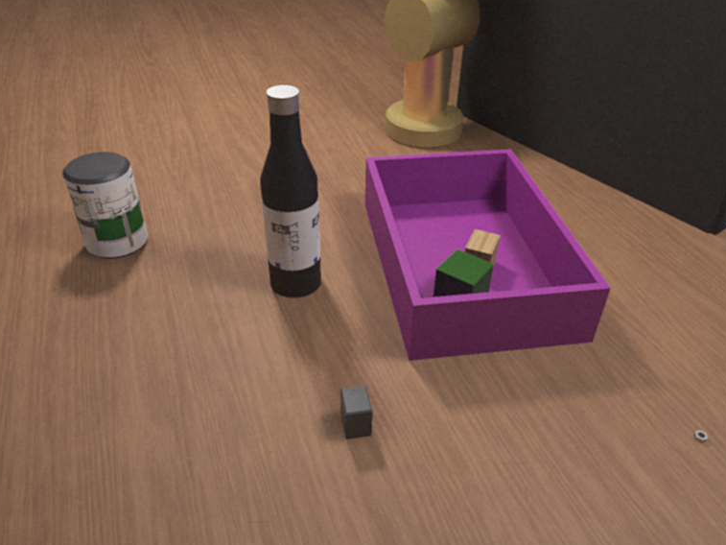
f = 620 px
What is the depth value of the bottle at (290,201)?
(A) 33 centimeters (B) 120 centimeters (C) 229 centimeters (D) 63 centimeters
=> D
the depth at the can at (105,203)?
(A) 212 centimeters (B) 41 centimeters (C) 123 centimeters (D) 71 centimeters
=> D
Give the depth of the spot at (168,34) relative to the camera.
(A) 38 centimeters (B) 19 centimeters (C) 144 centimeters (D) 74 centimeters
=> C
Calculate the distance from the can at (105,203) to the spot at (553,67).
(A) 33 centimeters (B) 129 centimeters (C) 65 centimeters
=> C
